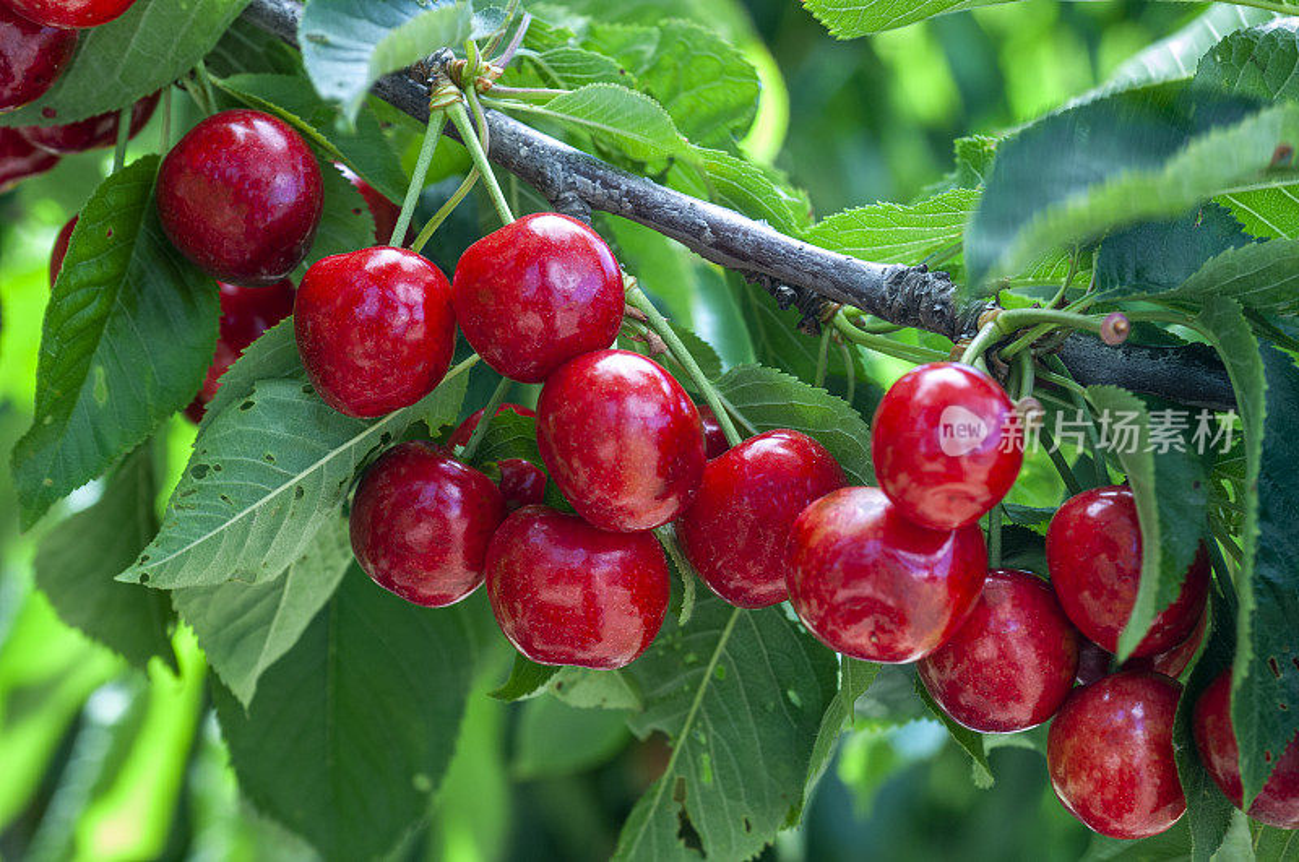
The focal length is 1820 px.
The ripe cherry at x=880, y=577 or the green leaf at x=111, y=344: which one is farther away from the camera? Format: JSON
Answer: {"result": "green leaf"}
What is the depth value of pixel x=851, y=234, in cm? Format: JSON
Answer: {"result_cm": 27}
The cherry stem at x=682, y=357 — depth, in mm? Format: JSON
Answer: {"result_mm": 240}
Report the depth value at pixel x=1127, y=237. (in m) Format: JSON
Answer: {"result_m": 0.24}
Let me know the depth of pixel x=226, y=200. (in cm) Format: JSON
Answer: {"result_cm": 26}
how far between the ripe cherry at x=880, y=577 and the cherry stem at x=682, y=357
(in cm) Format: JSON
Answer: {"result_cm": 4}
